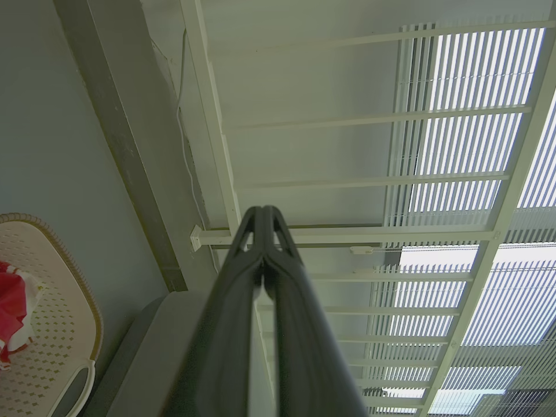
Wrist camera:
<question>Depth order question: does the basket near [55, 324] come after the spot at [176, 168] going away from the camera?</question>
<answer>no</answer>
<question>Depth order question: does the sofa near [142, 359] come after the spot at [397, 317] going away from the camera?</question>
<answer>no</answer>
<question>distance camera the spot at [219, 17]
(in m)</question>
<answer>about 0.796 m</answer>
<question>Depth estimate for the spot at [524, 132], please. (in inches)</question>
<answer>about 30.6 in</answer>
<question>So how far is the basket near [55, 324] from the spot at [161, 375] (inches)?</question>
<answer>about 9.1 in</answer>
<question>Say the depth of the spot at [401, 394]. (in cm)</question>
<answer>about 155.6 cm</answer>
